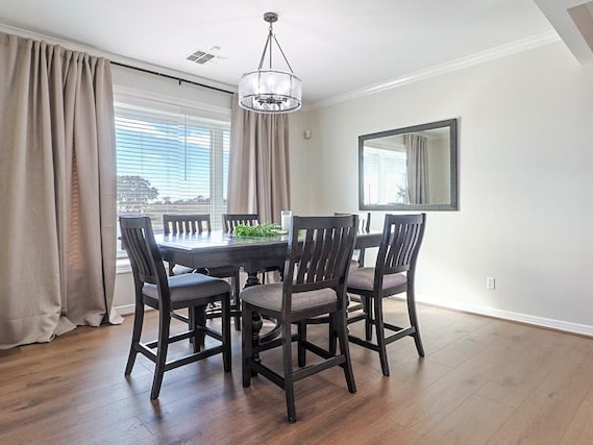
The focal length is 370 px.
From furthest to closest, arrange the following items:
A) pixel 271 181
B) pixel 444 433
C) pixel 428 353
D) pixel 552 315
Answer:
1. pixel 271 181
2. pixel 552 315
3. pixel 428 353
4. pixel 444 433

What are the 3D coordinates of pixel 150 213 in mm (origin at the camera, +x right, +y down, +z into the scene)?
(-1487, -96, 3736)

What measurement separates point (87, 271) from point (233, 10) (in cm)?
240

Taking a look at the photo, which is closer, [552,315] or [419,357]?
[419,357]

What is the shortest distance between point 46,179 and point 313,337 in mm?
2424

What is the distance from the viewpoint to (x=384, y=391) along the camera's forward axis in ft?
6.66

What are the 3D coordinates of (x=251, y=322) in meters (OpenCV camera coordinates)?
(-0.25, 0.56, 2.07)

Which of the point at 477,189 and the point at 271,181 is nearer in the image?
the point at 477,189

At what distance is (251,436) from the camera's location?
1629 millimetres

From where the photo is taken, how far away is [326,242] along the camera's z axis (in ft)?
6.13

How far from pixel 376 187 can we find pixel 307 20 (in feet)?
6.90

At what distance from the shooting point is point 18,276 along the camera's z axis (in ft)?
9.06

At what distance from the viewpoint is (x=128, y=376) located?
2179mm

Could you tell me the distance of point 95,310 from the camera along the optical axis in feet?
10.4

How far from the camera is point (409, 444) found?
158 centimetres

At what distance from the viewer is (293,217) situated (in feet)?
5.73

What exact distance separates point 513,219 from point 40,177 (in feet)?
13.0

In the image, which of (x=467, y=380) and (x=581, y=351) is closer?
(x=467, y=380)

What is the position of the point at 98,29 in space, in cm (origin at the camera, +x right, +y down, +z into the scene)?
(-155, -151, 286)

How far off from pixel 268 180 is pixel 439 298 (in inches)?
91.2

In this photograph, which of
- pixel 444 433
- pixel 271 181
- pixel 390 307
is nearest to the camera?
pixel 444 433

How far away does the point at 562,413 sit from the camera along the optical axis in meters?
1.84

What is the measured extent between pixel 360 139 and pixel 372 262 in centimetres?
149
